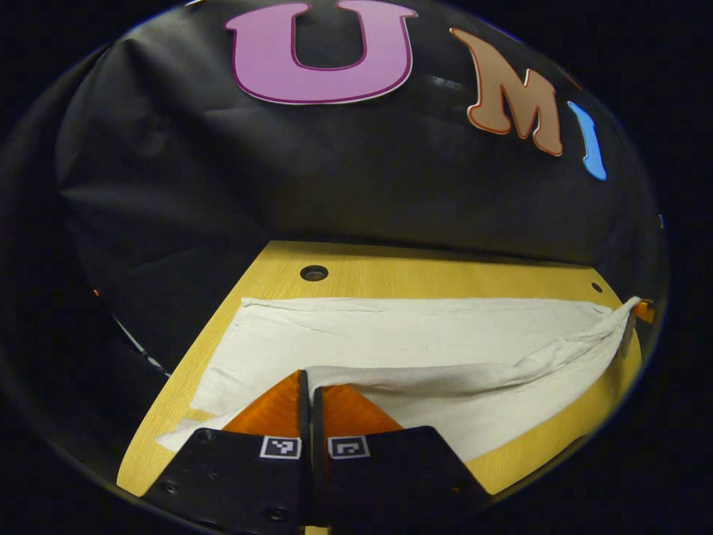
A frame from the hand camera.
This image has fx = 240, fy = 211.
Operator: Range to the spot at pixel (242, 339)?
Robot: 290 mm.
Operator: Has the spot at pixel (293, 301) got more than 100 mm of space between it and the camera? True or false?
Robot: True.
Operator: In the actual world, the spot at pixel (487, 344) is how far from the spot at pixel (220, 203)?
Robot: 550 mm.
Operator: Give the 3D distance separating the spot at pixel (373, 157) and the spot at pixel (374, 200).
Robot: 90 mm.
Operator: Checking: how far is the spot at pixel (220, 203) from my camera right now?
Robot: 405 mm.
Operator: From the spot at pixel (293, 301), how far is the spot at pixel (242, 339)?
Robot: 107 mm.
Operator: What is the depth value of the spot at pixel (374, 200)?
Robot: 405 mm.
